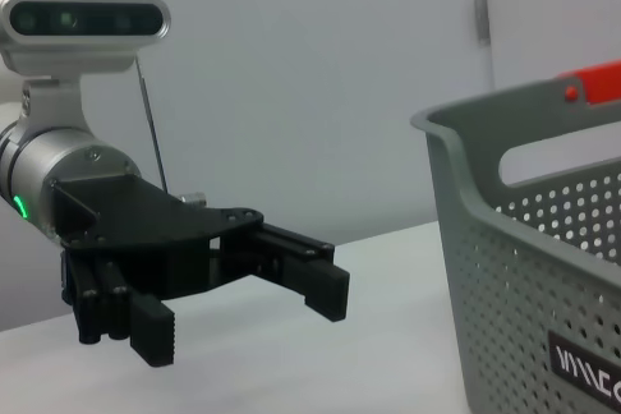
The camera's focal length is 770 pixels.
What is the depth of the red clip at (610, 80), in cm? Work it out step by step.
Real size ~ 2.5 cm
Endpoints: (607, 63), (615, 100)
Size in pixels = sqrt((615 - 607)**2 + (100 - 63)**2) = 38 px
Depth = focal length * real size / size in pixels = 770 * 2.5 / 38 = 50.7 cm
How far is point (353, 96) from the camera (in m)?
0.825
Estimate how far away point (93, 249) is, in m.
0.337
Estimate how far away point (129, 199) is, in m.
0.383
